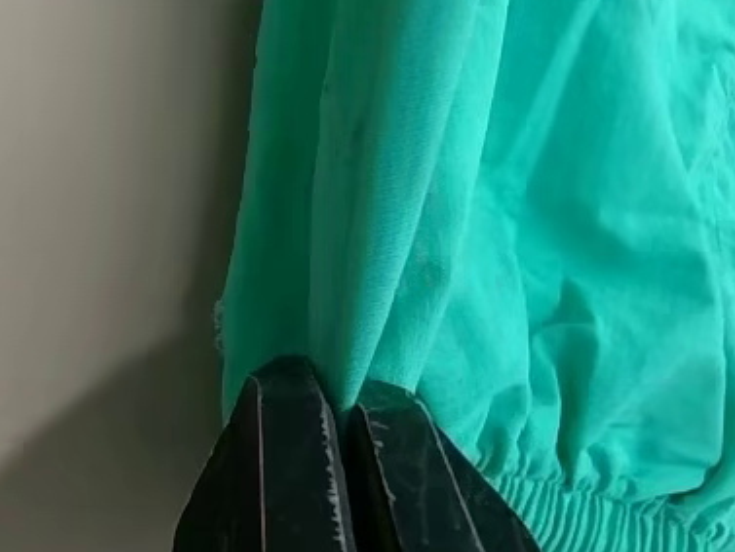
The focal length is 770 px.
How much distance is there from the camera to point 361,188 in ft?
0.28

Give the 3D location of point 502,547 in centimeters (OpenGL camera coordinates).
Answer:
(1.1, -2.2, -6.4)

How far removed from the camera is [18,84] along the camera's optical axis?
0.09m

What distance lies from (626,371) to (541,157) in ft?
0.14

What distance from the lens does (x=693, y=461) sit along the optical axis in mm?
162

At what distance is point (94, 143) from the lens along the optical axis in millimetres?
94

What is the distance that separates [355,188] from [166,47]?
0.117 ft

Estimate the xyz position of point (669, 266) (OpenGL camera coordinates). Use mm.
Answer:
(56, 1, -155)

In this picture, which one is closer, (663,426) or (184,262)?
(184,262)

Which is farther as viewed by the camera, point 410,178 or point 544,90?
point 544,90

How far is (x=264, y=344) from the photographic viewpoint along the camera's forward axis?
92 millimetres

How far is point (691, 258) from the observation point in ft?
0.52

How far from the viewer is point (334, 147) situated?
8.9 cm

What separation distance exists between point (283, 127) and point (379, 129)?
0.02m

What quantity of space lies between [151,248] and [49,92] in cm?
2.3

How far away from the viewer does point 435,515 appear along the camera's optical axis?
0.213ft

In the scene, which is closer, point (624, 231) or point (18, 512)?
point (18, 512)

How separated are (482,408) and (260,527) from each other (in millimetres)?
63

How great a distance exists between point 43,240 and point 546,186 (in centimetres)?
8.7

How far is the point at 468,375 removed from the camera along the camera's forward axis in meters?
0.12

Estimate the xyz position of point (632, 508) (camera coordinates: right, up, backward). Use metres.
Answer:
(0.051, -0.045, -0.153)
